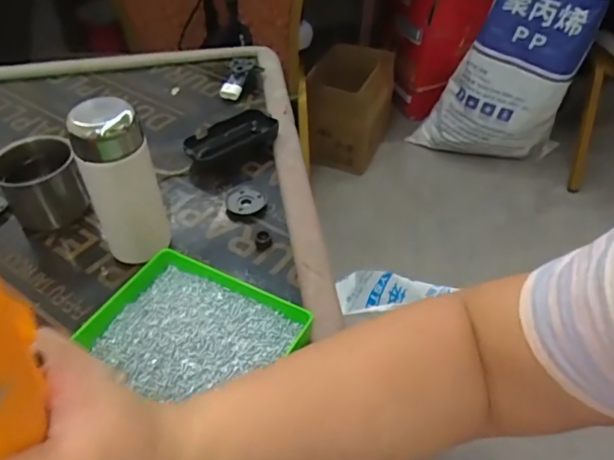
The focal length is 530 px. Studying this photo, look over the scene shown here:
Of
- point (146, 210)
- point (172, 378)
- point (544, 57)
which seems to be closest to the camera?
point (172, 378)

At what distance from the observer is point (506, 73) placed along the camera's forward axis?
5.749 ft

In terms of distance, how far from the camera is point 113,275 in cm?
47.9

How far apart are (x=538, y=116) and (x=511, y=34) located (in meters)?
0.293

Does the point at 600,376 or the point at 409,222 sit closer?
the point at 600,376

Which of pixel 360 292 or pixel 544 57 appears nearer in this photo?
pixel 360 292

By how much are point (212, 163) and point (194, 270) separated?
0.566ft

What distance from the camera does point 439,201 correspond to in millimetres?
1894

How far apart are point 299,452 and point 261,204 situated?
1.044 ft

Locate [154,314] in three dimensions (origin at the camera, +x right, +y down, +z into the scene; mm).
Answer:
(-120, 66, 410)

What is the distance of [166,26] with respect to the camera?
44.80 inches

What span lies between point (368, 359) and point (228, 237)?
0.847 feet

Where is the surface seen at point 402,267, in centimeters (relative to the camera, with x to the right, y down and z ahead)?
(32.4, 12.8, 178.9)

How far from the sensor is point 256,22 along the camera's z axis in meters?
1.197

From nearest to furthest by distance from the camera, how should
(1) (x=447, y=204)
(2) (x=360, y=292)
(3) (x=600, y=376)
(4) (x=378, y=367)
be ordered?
(3) (x=600, y=376), (4) (x=378, y=367), (2) (x=360, y=292), (1) (x=447, y=204)

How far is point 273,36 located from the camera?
4.088 feet

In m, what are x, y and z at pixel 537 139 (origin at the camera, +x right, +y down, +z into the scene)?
(0.851, -0.335, 1.944)

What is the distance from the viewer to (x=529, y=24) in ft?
5.577

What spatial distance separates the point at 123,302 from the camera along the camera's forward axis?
1.376 feet

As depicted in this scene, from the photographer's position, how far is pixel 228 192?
0.550 metres

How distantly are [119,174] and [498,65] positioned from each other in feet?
5.449

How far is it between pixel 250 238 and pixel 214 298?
9.6 cm

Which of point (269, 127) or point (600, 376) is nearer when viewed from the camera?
point (600, 376)
